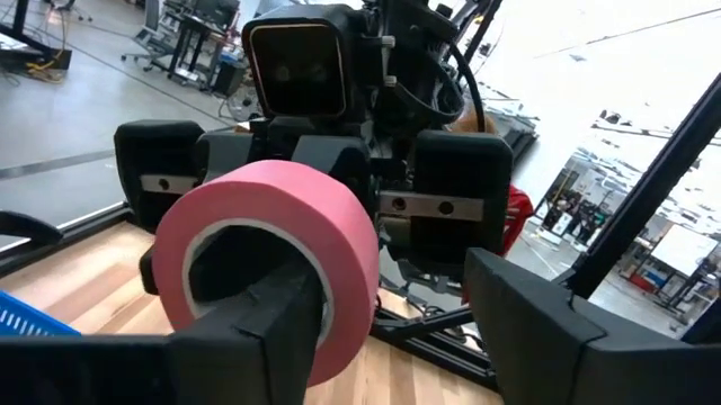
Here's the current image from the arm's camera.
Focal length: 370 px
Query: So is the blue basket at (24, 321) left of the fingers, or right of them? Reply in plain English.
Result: For alignment with the blue basket at (24, 321), the direction of travel is left.
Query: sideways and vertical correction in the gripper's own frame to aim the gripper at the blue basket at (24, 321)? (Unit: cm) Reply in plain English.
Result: To center the blue basket at (24, 321) on the tool axis, the gripper moves 33.4 centimetres left and 16.6 centimetres down.
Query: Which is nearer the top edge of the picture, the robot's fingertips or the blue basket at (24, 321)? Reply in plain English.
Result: The robot's fingertips are nearer the top of the picture than the blue basket at (24, 321).
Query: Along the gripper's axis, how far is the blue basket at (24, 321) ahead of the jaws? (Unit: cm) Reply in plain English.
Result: The gripper's remaining advance to be level with the blue basket at (24, 321) is 18.9 centimetres.
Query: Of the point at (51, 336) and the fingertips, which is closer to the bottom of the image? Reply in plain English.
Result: The point at (51, 336) is closer to the bottom edge than the fingertips.
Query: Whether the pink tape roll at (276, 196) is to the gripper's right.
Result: No
